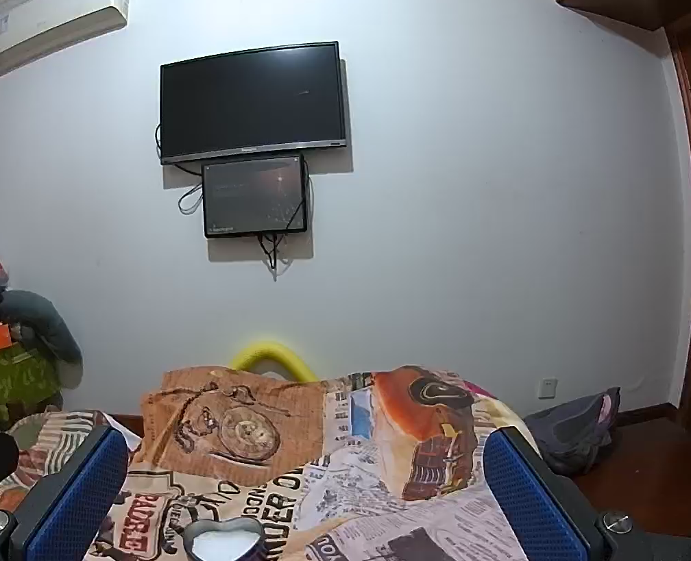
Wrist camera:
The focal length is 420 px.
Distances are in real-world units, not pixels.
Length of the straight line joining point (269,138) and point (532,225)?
Somewhere around 1.09 meters.

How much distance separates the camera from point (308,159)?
Close to 1.58 meters.

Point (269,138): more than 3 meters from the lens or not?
No

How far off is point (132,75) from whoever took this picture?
Maybe 1.52 meters.

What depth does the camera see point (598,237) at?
Somewhere near 1.62 meters.

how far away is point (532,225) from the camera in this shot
About 1.61 meters from the camera.

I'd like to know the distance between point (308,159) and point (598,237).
1.28 meters or so.

